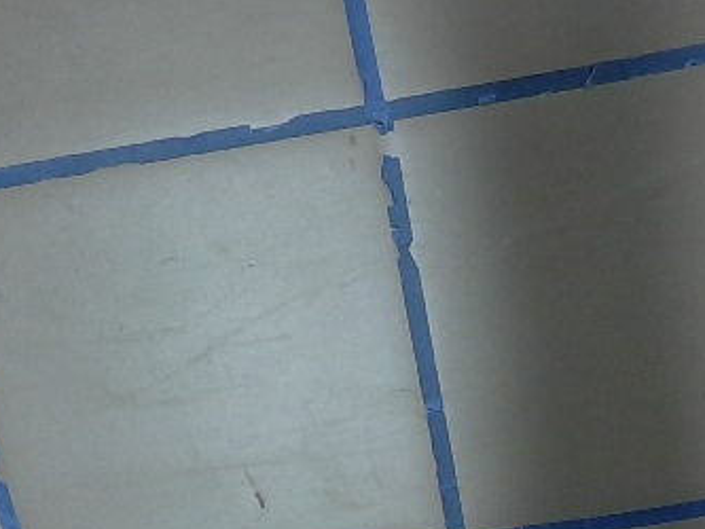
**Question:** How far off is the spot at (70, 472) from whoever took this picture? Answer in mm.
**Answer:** 540

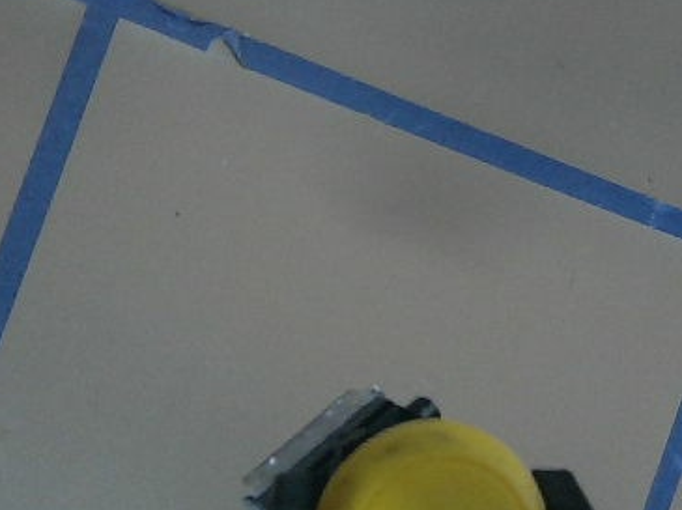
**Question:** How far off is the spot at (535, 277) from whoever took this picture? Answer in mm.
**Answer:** 303

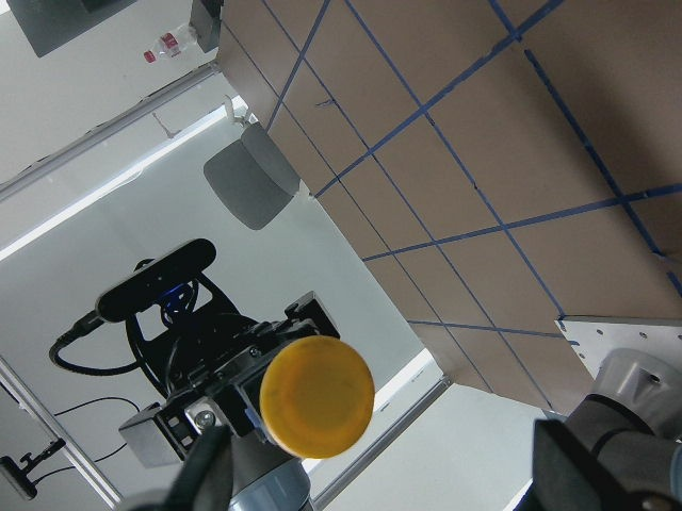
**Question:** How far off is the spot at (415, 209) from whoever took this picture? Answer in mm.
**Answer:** 1043

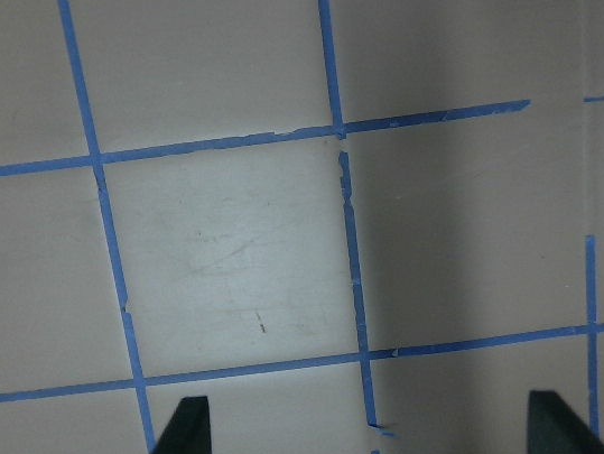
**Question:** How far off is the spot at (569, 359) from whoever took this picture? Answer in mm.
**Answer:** 551

